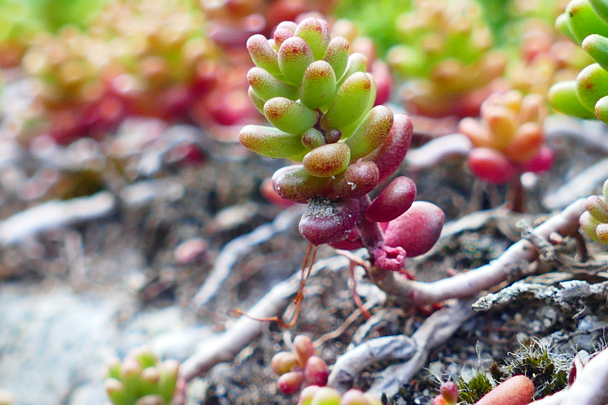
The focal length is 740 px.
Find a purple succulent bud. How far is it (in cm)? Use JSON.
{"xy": [393, 147], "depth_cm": 9.7}
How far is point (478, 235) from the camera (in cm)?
12.4
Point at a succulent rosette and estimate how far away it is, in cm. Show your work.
Location: (334, 140)
Edges: (274, 32), (400, 267)
Size in pixels = √((400 − 274)² + (267 − 32)²) = 267 px
Physical size ≈ 3.4 cm
Depth = focal length × physical size ÷ size in pixels = 740 × 3.4 ÷ 267 = 9.4 cm
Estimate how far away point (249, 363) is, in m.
0.122
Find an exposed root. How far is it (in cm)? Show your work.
Location: (484, 272)
Edges: (399, 299), (577, 227)
Size in pixels = √((577 − 399)² + (299 − 227)²) = 192 px
Physical size ≈ 2.8 cm
Depth = focal length × physical size ÷ size in pixels = 740 × 2.8 ÷ 192 = 10.8 cm
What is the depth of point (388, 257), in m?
0.098
